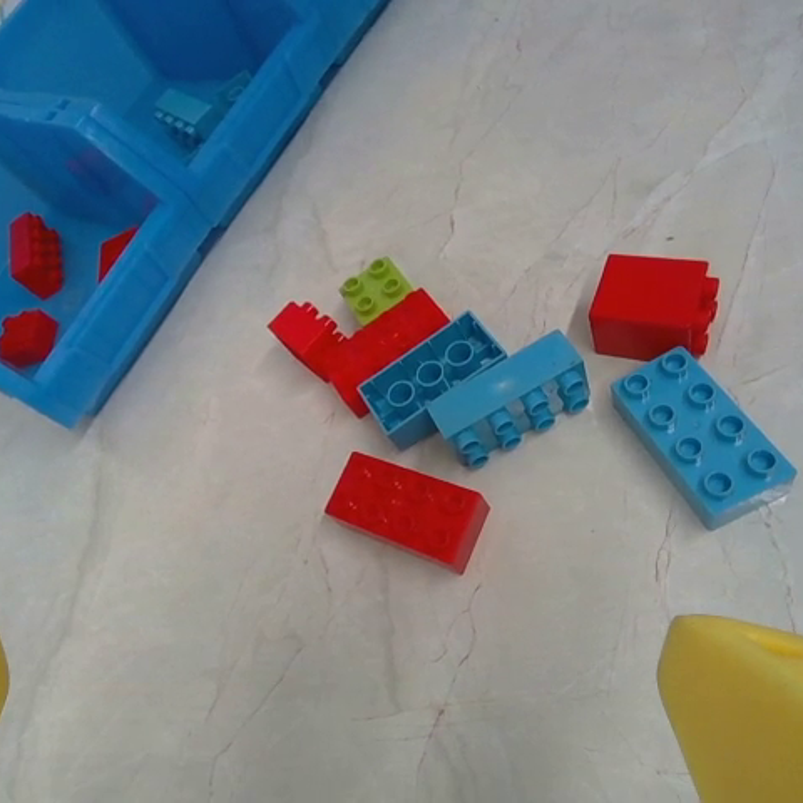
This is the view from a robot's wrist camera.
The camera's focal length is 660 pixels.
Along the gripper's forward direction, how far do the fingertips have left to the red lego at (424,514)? 0.157 m.
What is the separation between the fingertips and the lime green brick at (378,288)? 0.264 m.
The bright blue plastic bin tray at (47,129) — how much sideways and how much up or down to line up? 0.165 m left, then 0.049 m up.
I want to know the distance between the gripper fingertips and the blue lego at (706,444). 0.201 m.
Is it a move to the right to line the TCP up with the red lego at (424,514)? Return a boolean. True
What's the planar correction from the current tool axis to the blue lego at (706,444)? 0.138 m right, then 0.045 m down.
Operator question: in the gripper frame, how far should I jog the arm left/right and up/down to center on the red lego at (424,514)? 0.040 m right, then 0.088 m down.
